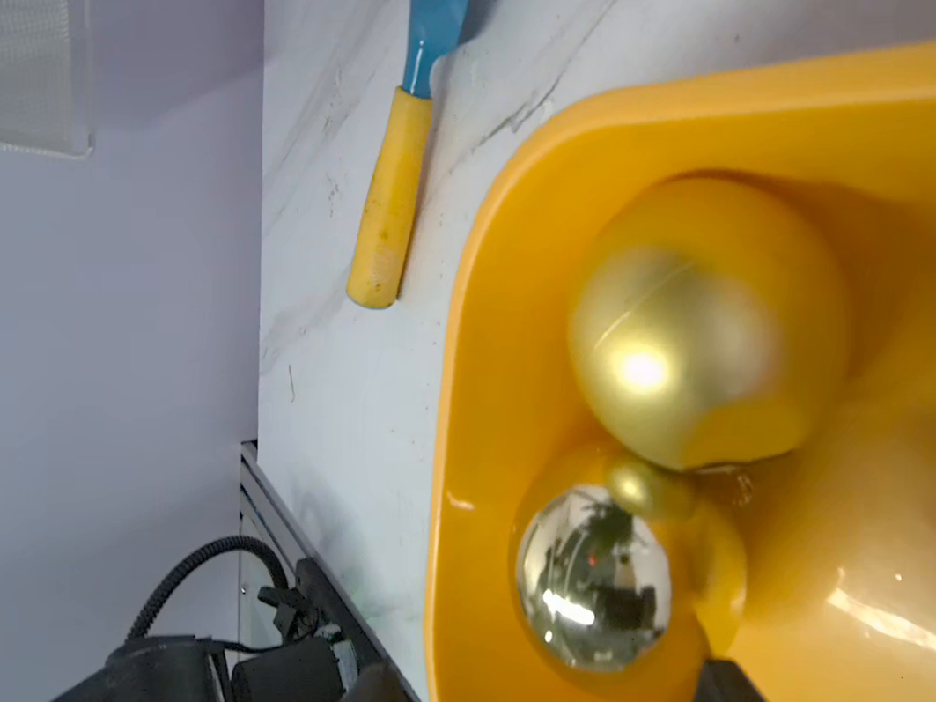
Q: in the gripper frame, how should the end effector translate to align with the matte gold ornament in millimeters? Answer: right by 28, up by 43
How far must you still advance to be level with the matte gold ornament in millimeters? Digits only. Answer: 40
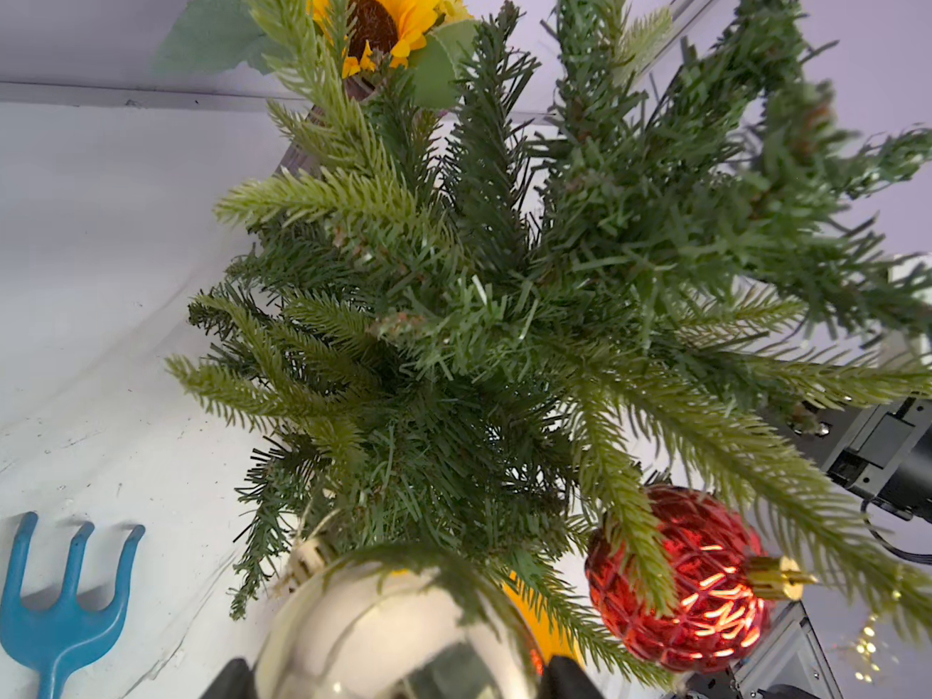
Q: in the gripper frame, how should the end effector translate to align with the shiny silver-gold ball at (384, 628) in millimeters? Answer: left by 3, up by 27
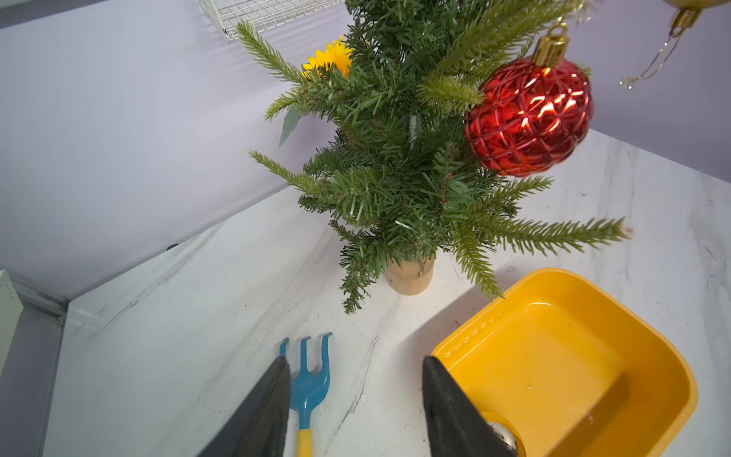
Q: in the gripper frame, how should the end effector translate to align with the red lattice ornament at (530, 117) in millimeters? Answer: right by 82, up by 76
